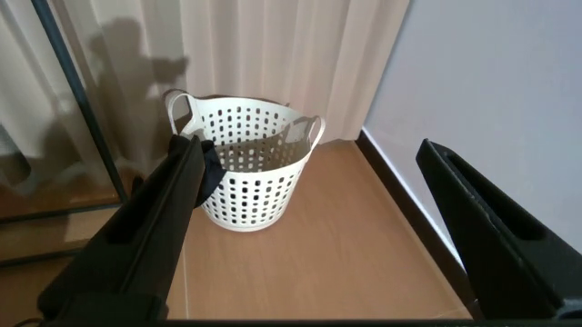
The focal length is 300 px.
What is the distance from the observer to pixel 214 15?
886mm

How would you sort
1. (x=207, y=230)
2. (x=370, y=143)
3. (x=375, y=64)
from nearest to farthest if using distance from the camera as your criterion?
(x=207, y=230), (x=375, y=64), (x=370, y=143)

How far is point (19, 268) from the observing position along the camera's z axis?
852mm

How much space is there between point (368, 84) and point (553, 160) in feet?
2.278

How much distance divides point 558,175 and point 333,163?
80.0 cm

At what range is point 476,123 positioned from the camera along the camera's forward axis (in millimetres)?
838

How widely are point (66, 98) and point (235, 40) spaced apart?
54.0 centimetres

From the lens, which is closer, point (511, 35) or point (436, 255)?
point (511, 35)

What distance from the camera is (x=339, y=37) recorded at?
3.376 feet

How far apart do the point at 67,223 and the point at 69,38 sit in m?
0.582

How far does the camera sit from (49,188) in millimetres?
1060

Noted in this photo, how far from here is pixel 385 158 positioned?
49.64 inches

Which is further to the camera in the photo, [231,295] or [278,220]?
[278,220]

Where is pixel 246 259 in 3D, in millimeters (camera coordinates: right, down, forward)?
(-137, 309, 961)

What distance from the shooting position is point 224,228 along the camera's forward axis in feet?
3.383

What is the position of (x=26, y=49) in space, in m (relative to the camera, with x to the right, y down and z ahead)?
(-0.687, -0.302, 0.766)

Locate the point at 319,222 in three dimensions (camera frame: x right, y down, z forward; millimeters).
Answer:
(114, 214, 1102)

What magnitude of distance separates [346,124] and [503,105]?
2.215 feet

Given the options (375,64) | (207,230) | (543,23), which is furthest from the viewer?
(375,64)

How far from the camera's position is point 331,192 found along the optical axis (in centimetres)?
122.0

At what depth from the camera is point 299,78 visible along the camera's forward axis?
1122 millimetres

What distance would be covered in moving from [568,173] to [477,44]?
1.292ft
